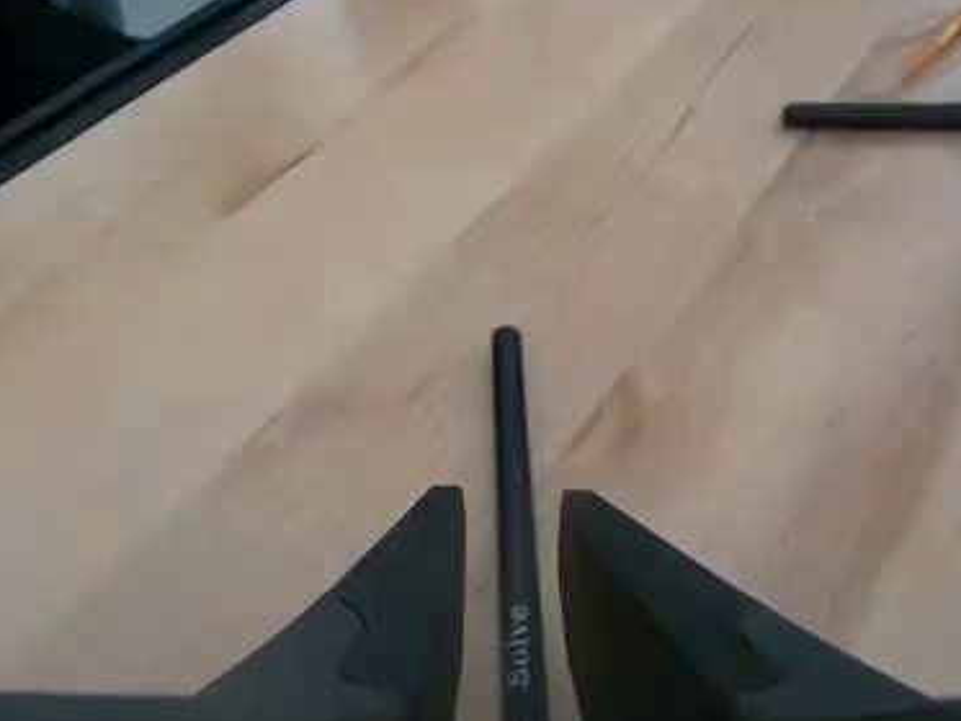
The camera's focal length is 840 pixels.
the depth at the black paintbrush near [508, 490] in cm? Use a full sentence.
From the lens, the black paintbrush near [508, 490] is about 13.1 cm away.
